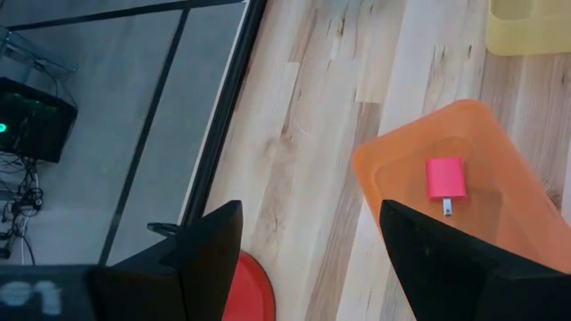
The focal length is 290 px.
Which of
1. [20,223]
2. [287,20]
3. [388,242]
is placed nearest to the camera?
[388,242]

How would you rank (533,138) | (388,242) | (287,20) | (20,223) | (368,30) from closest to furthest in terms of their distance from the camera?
(388,242) → (533,138) → (368,30) → (287,20) → (20,223)

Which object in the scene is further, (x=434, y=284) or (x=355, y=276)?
(x=355, y=276)

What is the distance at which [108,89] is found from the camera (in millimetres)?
2212

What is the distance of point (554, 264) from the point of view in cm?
25.2

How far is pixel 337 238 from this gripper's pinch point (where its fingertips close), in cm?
24.5

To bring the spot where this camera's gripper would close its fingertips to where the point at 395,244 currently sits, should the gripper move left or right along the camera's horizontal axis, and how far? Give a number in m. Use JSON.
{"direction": "right", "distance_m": 0.025}

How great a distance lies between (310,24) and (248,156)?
8.69 inches

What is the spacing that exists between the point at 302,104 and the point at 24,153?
2658 millimetres

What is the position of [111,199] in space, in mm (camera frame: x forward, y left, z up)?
(1884, 1160, -233)

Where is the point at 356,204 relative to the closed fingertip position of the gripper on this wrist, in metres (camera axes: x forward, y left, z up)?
(0.231, -0.071, -0.029)

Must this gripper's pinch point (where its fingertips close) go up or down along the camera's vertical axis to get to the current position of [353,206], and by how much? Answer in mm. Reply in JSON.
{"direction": "down", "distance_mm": 31}

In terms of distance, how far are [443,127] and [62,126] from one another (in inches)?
110.00

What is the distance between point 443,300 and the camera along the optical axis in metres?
0.071

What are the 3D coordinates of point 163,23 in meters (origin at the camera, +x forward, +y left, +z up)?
(2.112, 0.913, 1.034)

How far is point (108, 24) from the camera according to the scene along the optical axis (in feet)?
8.076

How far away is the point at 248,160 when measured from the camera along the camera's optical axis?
1.384 ft

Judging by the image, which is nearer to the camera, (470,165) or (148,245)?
(470,165)

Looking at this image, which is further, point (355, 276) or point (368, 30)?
point (368, 30)

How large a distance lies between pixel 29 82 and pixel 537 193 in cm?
370.3

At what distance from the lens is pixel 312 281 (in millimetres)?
340

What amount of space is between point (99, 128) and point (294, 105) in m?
2.240

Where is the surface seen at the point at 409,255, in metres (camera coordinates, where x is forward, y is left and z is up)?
(0.086, -0.036, -0.027)

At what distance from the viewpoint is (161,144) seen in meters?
1.794

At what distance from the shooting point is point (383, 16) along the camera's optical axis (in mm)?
387

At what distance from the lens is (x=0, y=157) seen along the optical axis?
2331 millimetres

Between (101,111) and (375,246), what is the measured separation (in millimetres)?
2452
